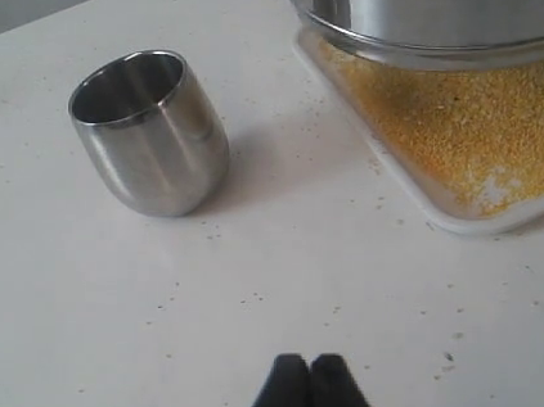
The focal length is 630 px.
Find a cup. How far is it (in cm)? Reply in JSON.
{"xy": [148, 132], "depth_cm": 32.0}
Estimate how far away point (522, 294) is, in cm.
27.6
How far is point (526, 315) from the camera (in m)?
0.269
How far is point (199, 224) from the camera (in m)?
0.362
